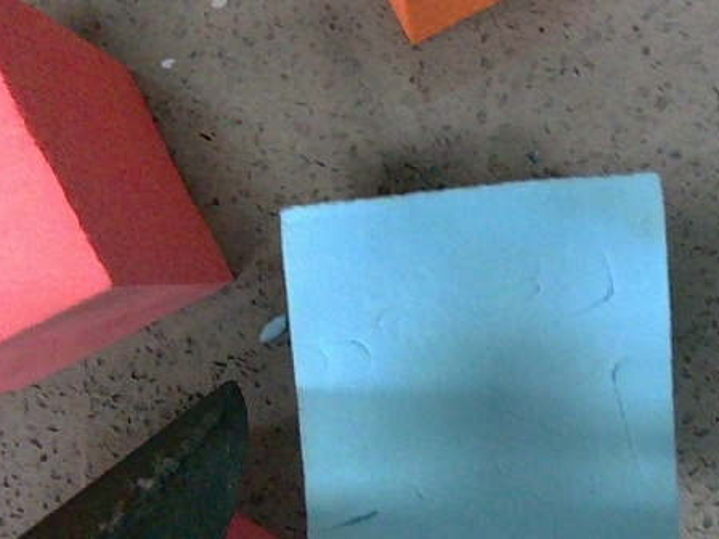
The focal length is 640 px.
(1) Operator question: how far should I jog the arm left/right and up/down to center on the free block @ (482, 350)?
Solution: left 0.1 inches, up 0.6 inches
